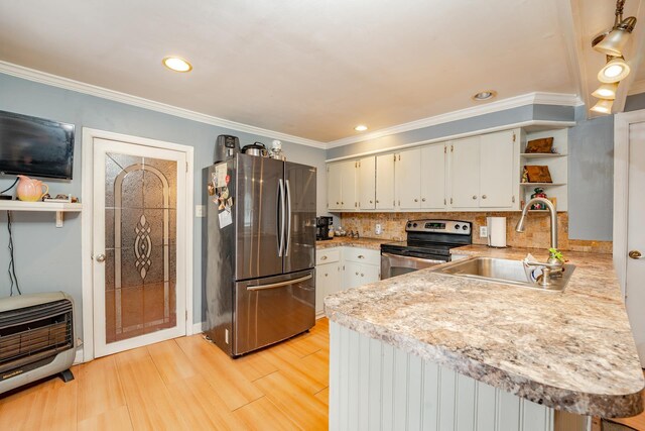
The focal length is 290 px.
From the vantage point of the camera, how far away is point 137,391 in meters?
2.02

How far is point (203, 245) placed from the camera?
118 inches

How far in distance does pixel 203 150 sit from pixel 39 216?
1.41m

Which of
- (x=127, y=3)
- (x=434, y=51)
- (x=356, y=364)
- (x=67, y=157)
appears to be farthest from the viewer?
(x=67, y=157)

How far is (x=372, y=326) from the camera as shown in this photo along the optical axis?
82cm

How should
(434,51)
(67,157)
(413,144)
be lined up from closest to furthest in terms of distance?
(434,51)
(67,157)
(413,144)

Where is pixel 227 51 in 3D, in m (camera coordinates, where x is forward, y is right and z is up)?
(1.84, -0.61, 1.05)

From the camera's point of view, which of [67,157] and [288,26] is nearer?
[288,26]

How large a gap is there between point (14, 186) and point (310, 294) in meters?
2.54

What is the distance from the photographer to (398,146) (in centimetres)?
335

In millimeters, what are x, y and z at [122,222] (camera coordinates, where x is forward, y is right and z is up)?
(2549, -1779, -63)

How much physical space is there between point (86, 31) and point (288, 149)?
2369 millimetres

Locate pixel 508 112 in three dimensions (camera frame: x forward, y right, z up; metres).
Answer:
(2.58, 1.68, 0.93)

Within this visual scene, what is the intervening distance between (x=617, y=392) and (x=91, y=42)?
2.67 metres

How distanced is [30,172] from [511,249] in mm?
3978

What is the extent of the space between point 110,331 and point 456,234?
3.49m

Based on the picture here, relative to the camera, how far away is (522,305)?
1004 mm

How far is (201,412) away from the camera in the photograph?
5.99 feet

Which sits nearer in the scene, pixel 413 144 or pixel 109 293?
pixel 109 293

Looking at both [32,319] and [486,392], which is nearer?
[486,392]

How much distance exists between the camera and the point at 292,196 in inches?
113

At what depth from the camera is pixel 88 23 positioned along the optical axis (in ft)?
5.17

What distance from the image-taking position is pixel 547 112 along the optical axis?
2.47m
